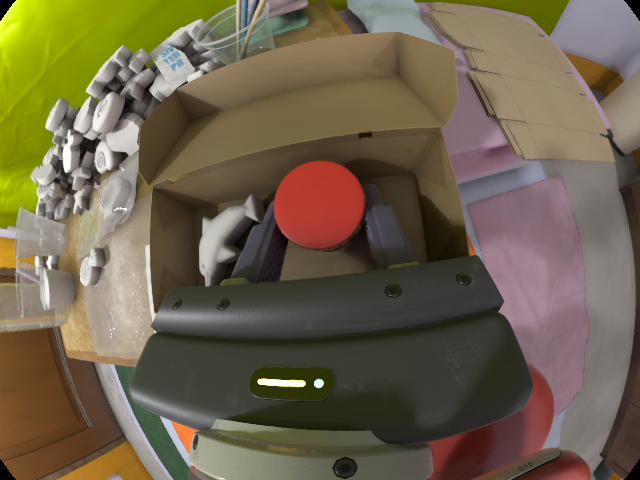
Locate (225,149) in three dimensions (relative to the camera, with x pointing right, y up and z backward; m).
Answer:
(-0.063, 0.061, -0.140)

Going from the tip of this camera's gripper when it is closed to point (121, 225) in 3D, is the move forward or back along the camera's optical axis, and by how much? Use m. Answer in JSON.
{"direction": "forward", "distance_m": 0.050}

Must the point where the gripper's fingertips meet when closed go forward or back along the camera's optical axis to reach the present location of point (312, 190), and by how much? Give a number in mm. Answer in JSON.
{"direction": "back", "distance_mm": 32}

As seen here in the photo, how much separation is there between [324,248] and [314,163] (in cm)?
4.6

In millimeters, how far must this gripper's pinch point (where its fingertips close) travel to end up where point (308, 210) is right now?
35

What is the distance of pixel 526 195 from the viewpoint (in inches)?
15.79

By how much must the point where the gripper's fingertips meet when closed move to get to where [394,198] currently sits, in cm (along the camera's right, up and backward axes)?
(4.9, 0.6, -0.7)

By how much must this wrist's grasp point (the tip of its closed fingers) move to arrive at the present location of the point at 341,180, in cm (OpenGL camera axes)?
(0.8, 0.7, 3.4)

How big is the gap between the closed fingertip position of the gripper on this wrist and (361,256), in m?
0.04

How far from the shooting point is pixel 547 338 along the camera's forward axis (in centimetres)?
35.2

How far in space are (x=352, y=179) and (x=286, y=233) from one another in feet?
0.14

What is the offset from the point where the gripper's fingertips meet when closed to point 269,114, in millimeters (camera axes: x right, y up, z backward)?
(-41, 71, -5)

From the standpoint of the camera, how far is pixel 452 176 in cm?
11.1

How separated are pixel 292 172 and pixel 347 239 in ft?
0.15

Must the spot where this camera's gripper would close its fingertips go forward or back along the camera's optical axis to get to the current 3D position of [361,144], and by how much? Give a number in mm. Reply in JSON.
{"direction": "back", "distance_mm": 21}

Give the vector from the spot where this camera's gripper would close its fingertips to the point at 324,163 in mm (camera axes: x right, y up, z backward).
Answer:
(-1, 17, 32)

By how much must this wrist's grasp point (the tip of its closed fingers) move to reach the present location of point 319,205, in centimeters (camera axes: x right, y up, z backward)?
(-0.3, -0.6, 3.4)

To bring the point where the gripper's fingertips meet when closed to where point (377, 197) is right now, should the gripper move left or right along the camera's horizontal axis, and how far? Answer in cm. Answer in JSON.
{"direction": "right", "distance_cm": 2.9}

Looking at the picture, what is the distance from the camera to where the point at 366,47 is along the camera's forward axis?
0.490 feet

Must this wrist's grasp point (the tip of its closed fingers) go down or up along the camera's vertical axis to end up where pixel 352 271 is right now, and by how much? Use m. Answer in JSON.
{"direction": "down", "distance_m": 0.045}
